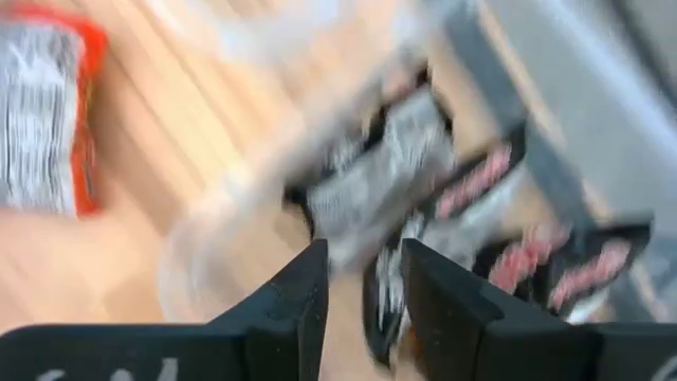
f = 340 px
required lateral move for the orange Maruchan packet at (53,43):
left
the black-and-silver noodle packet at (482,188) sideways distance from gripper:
right by 7.0 centimeters
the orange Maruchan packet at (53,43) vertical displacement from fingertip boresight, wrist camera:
up by 6.9 centimeters
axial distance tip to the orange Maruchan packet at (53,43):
14.8 centimeters
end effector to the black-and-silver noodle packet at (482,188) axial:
8.3 centimeters
